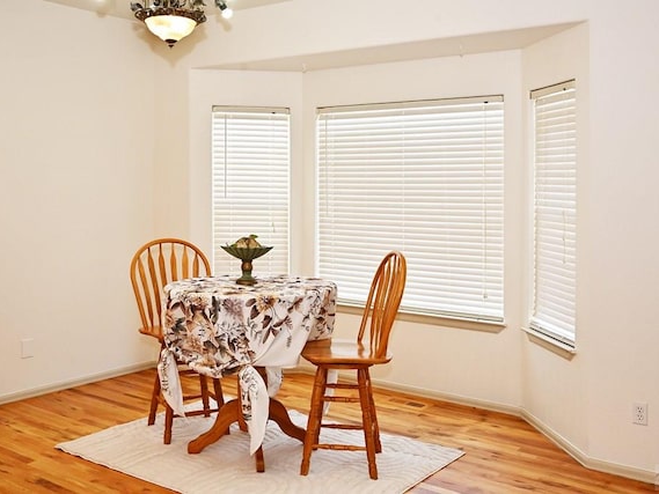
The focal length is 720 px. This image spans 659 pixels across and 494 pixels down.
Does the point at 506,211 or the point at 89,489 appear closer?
the point at 89,489

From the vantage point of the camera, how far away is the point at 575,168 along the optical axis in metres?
3.56

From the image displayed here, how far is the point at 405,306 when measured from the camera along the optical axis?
463 centimetres

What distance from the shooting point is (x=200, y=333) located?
10.6 feet

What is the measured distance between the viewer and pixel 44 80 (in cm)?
454

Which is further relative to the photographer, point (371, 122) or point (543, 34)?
point (371, 122)

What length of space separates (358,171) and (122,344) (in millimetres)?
2064

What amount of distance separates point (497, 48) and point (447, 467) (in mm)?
2313

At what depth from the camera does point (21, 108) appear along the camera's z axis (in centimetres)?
441

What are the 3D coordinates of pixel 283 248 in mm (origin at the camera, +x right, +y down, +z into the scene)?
(-325, 8, 5071)

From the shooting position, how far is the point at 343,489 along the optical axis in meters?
3.09

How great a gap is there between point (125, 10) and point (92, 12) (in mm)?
215

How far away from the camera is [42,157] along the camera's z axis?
4.53 m

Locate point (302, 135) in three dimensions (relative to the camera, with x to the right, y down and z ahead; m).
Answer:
(-0.18, -0.77, 5.02)

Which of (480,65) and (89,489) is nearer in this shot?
(89,489)

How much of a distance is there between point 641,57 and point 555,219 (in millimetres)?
935

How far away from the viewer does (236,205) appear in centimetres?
503

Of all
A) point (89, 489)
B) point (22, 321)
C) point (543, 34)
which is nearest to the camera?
point (89, 489)

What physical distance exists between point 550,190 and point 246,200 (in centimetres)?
212

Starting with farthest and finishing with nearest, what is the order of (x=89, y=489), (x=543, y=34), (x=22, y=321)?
(x=22, y=321) > (x=543, y=34) > (x=89, y=489)

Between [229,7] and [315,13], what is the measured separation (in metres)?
0.61

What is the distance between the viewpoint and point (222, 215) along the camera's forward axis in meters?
5.03

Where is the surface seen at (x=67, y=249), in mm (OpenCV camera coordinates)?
(-1702, 15, 4705)
